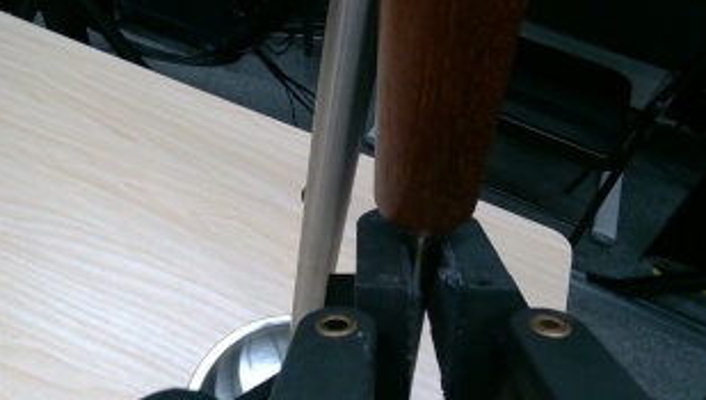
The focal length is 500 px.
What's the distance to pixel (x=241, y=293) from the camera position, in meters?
Roughly 0.409 meters from the viewpoint.

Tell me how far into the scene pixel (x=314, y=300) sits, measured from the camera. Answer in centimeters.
Around 23.8 centimeters.

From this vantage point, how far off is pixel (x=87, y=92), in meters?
It's roughly 0.569 meters from the lens.

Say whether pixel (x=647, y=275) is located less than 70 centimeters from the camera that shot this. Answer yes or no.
No

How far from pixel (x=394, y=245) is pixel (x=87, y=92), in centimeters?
About 58.1 centimeters, straight-line.

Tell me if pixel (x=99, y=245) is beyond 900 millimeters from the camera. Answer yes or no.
No

